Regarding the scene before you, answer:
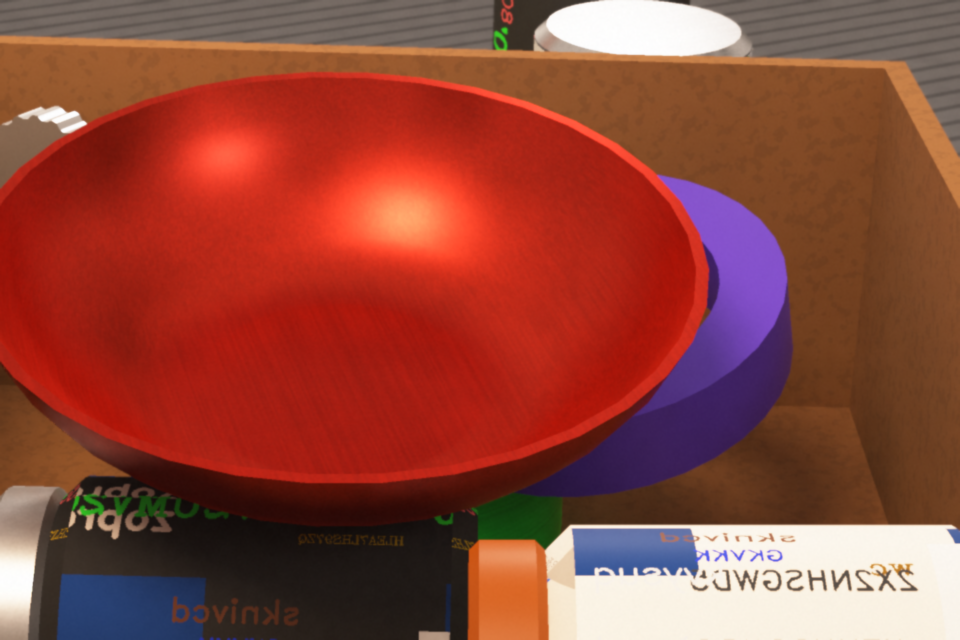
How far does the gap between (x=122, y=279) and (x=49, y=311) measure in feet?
0.097

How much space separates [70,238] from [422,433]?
4.05 inches

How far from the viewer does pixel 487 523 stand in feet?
2.057

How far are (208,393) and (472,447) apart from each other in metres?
0.067

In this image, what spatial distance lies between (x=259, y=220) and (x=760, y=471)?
197 mm

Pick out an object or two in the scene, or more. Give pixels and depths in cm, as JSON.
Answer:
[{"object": "bowl", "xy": [342, 293], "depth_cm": 59.9}]

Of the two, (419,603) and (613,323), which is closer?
(419,603)

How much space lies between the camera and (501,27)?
862 millimetres

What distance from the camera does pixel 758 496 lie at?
70.3 centimetres

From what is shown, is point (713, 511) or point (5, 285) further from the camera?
point (713, 511)

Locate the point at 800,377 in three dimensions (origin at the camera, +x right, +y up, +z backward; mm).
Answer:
(105, -19, -757)

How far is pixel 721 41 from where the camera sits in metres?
0.770

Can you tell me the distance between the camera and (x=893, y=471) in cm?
68.3

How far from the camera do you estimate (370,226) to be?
610mm

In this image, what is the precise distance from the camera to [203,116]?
1.983ft

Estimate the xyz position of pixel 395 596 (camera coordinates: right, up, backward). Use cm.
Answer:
(-1.9, -6.2, -51.7)

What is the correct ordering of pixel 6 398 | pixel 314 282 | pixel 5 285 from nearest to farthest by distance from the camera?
pixel 5 285 < pixel 314 282 < pixel 6 398

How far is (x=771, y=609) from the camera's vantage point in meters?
0.426
